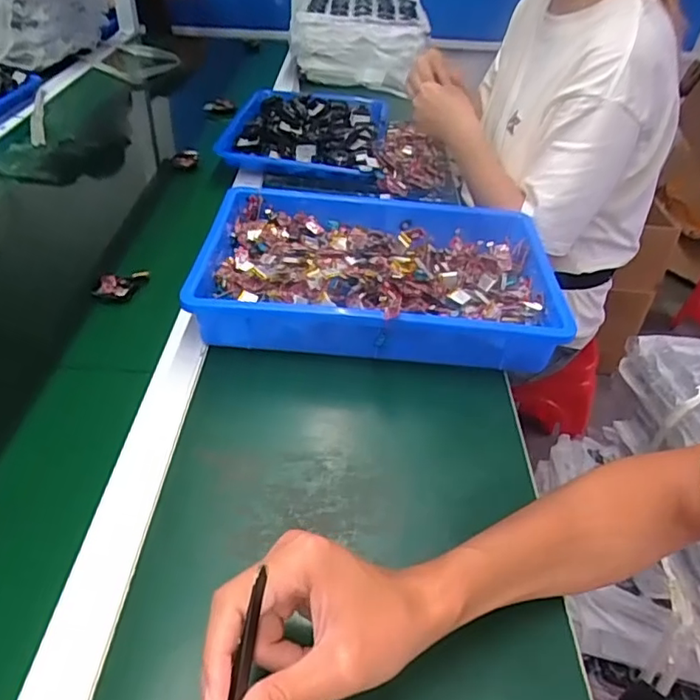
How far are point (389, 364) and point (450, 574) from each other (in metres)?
0.268

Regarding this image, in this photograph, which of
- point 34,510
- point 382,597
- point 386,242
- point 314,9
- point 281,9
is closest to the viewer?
point 382,597

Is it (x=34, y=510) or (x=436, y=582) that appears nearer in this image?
(x=436, y=582)

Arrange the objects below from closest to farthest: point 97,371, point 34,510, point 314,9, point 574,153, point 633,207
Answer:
point 34,510, point 97,371, point 574,153, point 633,207, point 314,9

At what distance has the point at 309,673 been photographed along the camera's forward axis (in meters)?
0.278

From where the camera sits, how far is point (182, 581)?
1.286 ft

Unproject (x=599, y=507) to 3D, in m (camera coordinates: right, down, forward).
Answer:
(0.172, 0.109, 0.399)

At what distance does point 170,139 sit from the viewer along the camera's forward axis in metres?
2.083

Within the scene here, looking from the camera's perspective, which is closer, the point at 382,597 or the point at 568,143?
the point at 382,597

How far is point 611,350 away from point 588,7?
0.995m

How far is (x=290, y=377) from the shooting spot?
567 millimetres

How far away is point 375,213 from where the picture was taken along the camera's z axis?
2.371ft

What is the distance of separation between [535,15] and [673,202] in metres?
1.251

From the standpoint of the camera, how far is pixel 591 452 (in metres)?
0.892

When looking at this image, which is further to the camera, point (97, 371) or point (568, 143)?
point (568, 143)

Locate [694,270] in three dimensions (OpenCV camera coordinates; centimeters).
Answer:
(108.8, -25.1, 183.1)

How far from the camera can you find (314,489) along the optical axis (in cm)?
45.7

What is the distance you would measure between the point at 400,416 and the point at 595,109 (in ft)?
1.528

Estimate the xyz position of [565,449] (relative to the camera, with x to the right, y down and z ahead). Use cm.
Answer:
(33.8, 15.5, 90.8)

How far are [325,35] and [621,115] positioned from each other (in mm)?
728

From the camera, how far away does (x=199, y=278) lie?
0.610 metres

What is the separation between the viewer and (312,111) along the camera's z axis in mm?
999

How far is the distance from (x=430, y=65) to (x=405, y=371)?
0.558m
